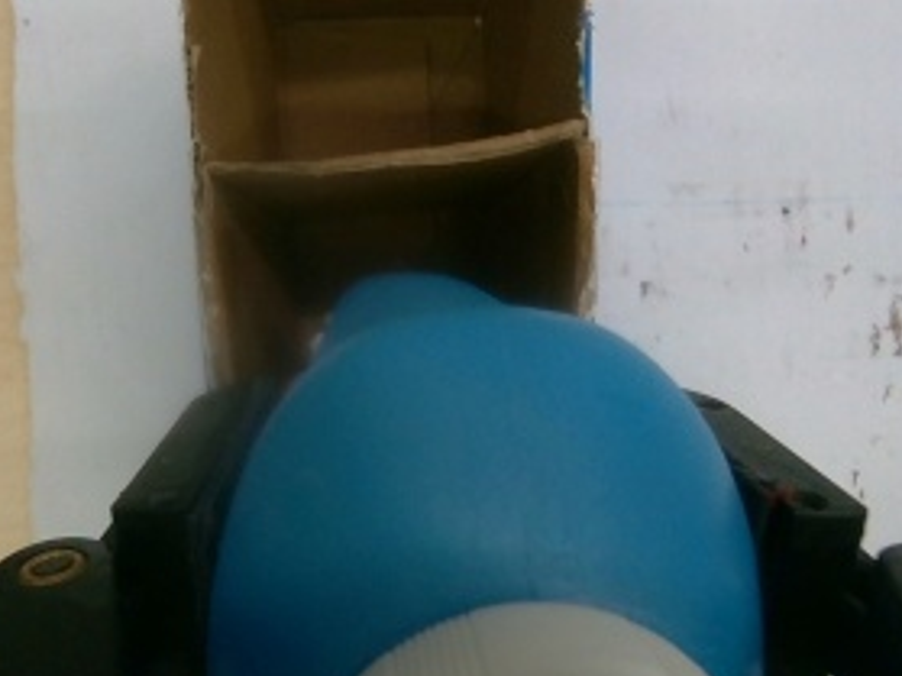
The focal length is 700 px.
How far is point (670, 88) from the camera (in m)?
0.336
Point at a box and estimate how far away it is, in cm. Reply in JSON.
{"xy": [357, 108], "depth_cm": 33.1}
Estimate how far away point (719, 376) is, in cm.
34.8
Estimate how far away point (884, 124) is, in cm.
33.8
